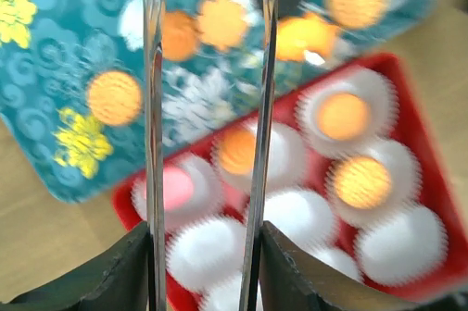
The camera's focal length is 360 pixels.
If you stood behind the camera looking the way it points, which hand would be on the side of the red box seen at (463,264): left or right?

right

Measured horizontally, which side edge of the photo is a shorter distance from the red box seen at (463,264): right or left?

right

